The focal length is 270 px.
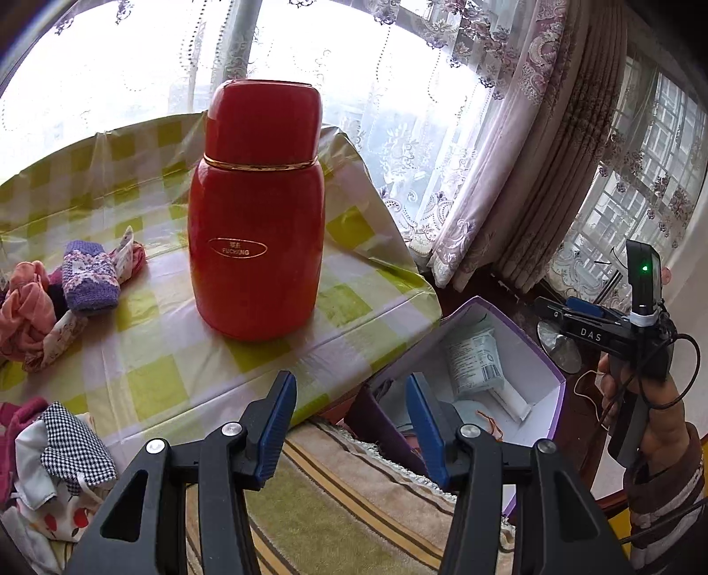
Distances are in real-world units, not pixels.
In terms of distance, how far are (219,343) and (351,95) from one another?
0.76m

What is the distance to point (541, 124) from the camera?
0.69 meters

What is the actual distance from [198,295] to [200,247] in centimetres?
6.4

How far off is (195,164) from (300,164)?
436mm

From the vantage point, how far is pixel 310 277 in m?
0.25

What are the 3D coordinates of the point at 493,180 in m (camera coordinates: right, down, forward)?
(0.581, -0.502, 0.902)

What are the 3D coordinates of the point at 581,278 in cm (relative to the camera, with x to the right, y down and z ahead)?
(159.1, -18.3, 135.9)

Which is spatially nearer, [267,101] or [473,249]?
[267,101]

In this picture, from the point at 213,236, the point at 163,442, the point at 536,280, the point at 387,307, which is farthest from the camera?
the point at 536,280

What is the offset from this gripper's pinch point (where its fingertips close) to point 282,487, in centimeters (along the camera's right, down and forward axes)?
(-4.5, 9.0, 2.3)

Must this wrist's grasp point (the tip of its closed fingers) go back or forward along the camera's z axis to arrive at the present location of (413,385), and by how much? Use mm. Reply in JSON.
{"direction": "back", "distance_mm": 25}

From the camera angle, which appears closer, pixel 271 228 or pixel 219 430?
pixel 219 430

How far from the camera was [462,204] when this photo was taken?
1.09 m

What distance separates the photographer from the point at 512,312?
5.034ft

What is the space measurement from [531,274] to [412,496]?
1760mm

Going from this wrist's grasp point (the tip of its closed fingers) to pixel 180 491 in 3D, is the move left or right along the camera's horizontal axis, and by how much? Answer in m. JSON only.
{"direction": "left", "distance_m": 0.052}

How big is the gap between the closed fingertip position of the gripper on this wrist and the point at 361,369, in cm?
14.2

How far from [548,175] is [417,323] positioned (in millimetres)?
1558

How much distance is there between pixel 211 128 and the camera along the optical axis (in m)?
0.15

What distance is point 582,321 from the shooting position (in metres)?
0.18

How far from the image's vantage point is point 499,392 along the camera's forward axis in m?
0.43

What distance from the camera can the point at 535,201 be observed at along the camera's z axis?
1.28 meters

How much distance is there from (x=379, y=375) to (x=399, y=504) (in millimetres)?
179

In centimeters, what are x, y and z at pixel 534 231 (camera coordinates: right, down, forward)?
(112.2, -44.8, 133.1)

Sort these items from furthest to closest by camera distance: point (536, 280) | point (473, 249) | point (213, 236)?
point (536, 280), point (473, 249), point (213, 236)

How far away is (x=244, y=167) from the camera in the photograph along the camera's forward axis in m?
0.16

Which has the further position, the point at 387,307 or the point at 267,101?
the point at 387,307
